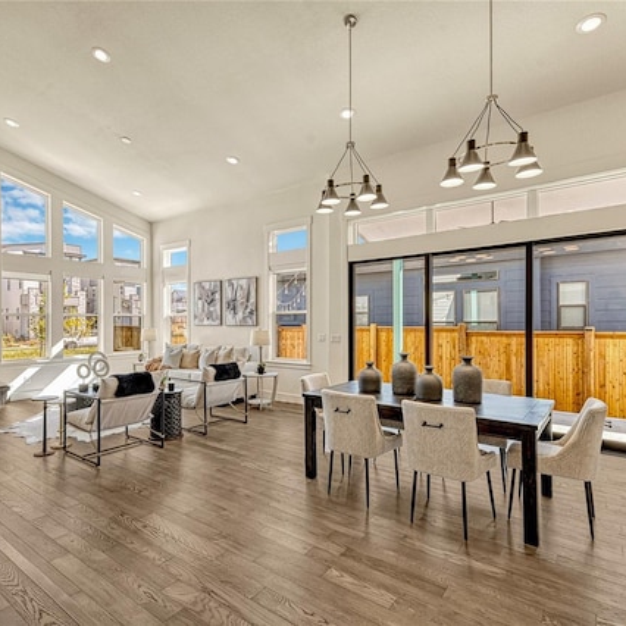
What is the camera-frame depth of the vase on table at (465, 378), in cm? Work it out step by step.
Opposite edges: (468, 355), (467, 405)
Physical size across the line of sight: about 38.5 cm
Size in the image = sqrt((468 - 467)^2 + (405 - 355)^2) = 50 px
Focal length: about 420 px
Distance = focal length * physical size / size in the image = 420 * 38.5 / 50 = 323.4 cm
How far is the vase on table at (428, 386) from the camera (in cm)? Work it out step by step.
Opposite edges: (429, 365), (429, 403)
Physical size across the line of sight: about 29.5 cm
Size in the image = 403 - 365 = 38 px
Distance = focal length * physical size / size in the image = 420 * 29.5 / 38 = 326.1 cm
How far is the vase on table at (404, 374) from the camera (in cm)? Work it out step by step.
Opposite edges: (407, 352), (399, 396)
Physical size across the line of sight: about 38.1 cm
Size in the image = sqrt((407 - 399)^2 + (396 - 352)^2) = 45 px
Distance = focal length * physical size / size in the image = 420 * 38.1 / 45 = 355.6 cm
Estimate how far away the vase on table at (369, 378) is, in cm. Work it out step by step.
Opposite edges: (369, 361), (369, 395)
Physical size across the line of sight: about 30.3 cm
Size in the image = 395 - 361 = 34 px
Distance = focal length * physical size / size in the image = 420 * 30.3 / 34 = 374.3 cm
